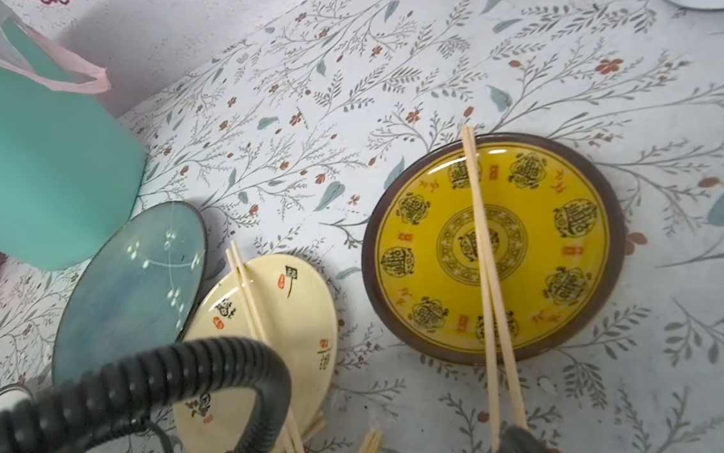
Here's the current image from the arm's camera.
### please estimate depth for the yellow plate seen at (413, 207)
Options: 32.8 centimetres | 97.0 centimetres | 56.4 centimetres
32.8 centimetres

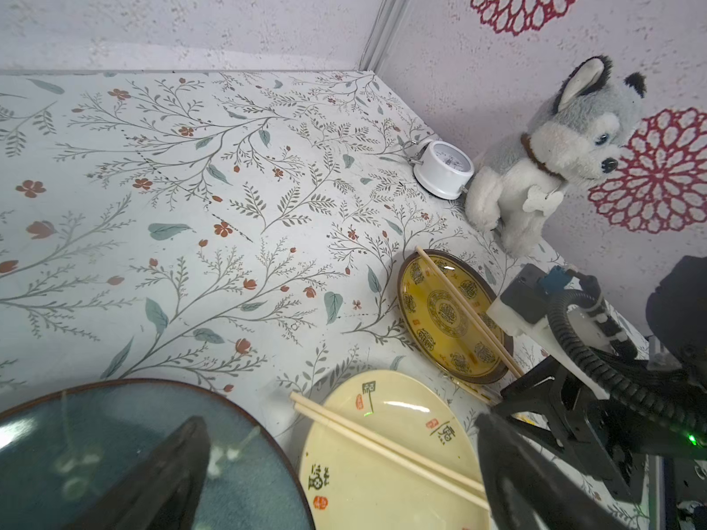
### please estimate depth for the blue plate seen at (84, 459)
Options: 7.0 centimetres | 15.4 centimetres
15.4 centimetres

